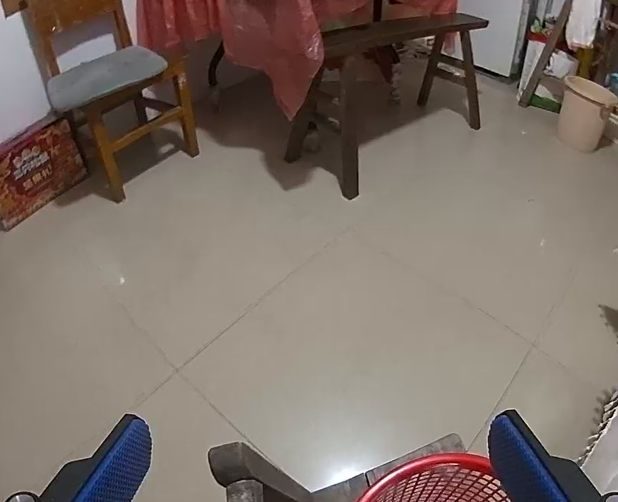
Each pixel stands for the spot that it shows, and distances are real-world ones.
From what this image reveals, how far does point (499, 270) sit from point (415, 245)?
0.244 metres

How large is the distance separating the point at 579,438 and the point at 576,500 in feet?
2.977

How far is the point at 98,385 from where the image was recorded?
85.1 cm

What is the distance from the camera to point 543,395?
0.790 metres

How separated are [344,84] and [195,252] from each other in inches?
25.07

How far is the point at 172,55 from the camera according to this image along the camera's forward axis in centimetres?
131.6

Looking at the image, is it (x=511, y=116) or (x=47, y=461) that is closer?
(x=47, y=461)

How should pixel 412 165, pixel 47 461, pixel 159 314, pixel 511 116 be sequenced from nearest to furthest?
pixel 47 461, pixel 159 314, pixel 412 165, pixel 511 116

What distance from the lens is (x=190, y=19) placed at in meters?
1.183

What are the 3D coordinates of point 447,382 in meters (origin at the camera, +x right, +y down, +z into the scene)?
(0.301, 0.280, 0.833)

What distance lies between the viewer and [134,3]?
4.432 ft

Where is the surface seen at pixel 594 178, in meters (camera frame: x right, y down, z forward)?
(1.166, -0.337, 1.411)

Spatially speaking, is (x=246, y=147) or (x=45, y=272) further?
(x=246, y=147)

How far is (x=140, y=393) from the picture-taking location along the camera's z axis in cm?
84.0

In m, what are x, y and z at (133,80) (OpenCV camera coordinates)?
(-0.523, -0.521, 1.099)

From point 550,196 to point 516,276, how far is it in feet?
1.575

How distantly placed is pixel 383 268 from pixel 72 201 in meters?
1.145

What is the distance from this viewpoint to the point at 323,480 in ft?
2.294

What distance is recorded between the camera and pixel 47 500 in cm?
6.4

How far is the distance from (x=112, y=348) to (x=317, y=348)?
0.505m

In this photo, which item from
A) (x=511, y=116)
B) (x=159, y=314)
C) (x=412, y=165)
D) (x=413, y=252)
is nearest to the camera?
(x=159, y=314)

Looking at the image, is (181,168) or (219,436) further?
(181,168)

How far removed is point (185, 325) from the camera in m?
0.970
